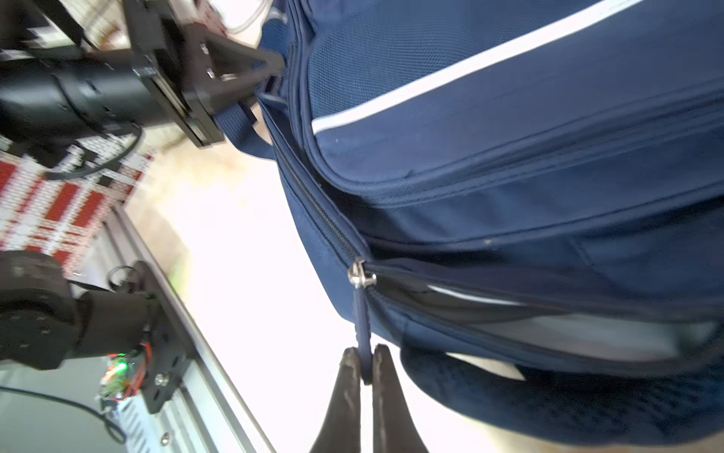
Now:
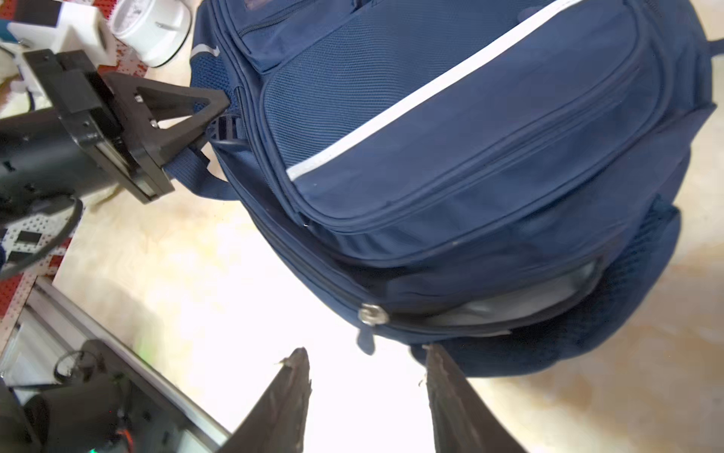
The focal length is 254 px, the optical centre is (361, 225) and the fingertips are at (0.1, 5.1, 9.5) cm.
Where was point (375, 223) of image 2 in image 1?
[393, 199]
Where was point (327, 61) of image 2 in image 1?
[383, 21]
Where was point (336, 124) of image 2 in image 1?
[377, 82]
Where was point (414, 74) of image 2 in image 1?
[479, 38]
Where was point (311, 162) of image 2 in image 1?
[339, 118]
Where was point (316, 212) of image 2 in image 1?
[329, 170]
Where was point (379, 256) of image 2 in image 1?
[389, 235]
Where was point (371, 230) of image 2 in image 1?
[387, 206]
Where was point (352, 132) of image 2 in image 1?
[390, 92]
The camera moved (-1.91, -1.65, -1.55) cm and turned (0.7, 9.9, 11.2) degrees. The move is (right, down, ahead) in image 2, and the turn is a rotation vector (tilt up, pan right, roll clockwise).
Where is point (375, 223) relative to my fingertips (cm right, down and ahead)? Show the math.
In image 1: (393, 199)
Lens distortion: small
Corrected for the turn = (393, 199) rotated by (-0.7, -9.9, -11.2) degrees = (344, 201)
Shift in x = 344 - 375 = -31 px
Pixels from centre = 344 - 361 = -17 px
Depth = (focal length × move right - pixels from centre × move ahead) / shift = (254 × (-1.91) - (-17) × (-1.55)) / (-31) = (-485.14 - 26.35) / (-31) = -511.49 / (-31) = 16.5 cm
Right of the camera = (x - centre x) × depth / focal length = (375 - 361) × 16.5 / 254 = 0.9 cm
Down from the camera = (y - centre y) × depth / focal length = (223 - 225) × 16.5 / 254 = -0.1 cm
Offset = (right, down, depth) - fingertips = (0.9, -0.1, 16.5) - (0.1, 5.1, 9.5) = (0.8, -5.2, 7.0) cm
Between the fingers? no
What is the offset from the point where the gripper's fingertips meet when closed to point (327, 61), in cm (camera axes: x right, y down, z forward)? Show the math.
In image 1: (383, 21)
Lens distortion: small
Corrected for the turn = (383, 21) rotated by (-0.7, -9.9, -11.2) degrees = (299, 27)
Shift in y = 27 - 61 = -34 px
Pixels from centre = 27 - 225 = -198 px
Depth = (focal length × move down - pixels from centre × move ahead) / shift = (254 × (-1.65) - (-198) × (-1.55)) / (-34) = (-419.1 - 306.9) / (-34) = -726 / (-34) = 21.4 cm
Right of the camera ≈ -2.9 cm
Down from the camera ≈ -12.9 cm
Offset = (right, down, depth) - fingertips = (-2.9, -12.9, 21.4) - (0.1, 5.1, 9.5) = (-3.0, -18.0, 11.9) cm
Between the fingers? no
